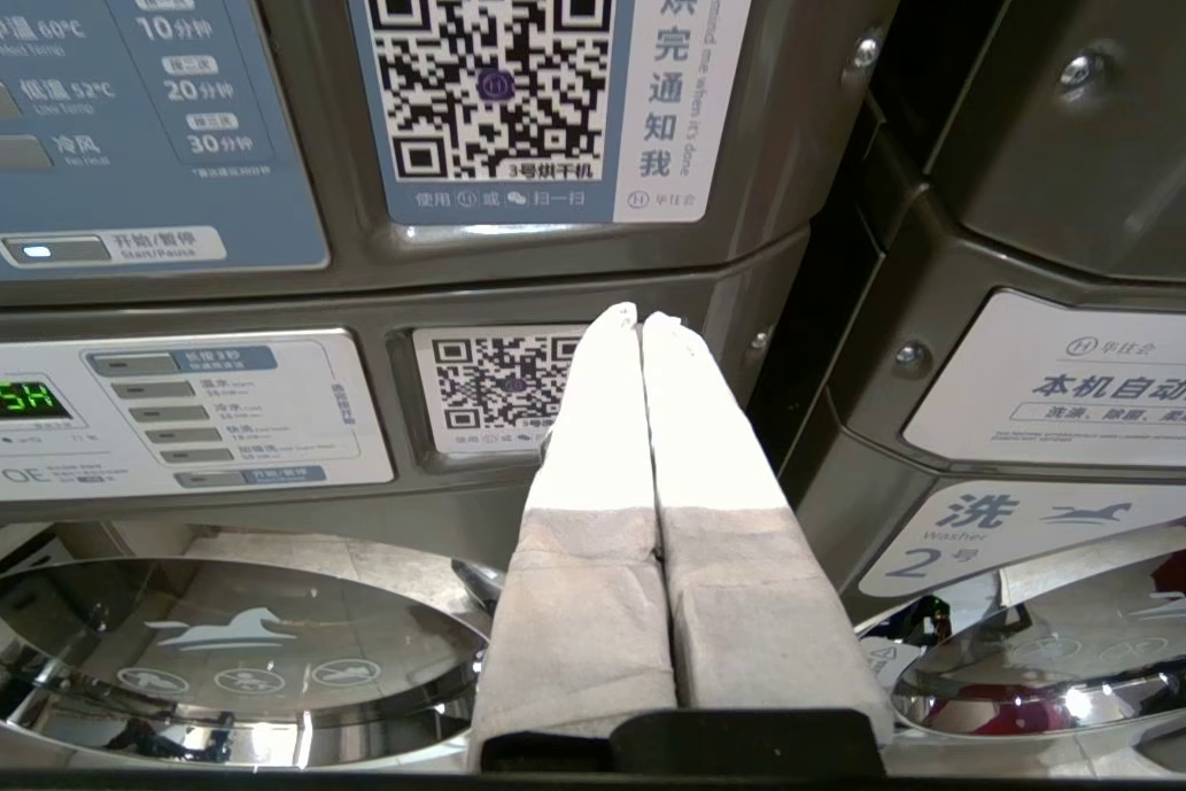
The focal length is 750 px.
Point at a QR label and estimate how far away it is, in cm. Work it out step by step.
Position in the image: (490, 37)
Endpoints: (376, 74), (610, 76)
Size in pixels = √((610 - 376)² + (76 - 74)²) = 234 px
True size ≈ 6.5 cm
Distance = focal length × true size / size in pixels = 750 × 6.5 / 234 = 20.8 cm
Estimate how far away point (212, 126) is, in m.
0.201
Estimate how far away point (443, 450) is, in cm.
35.0
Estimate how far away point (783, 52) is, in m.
0.219
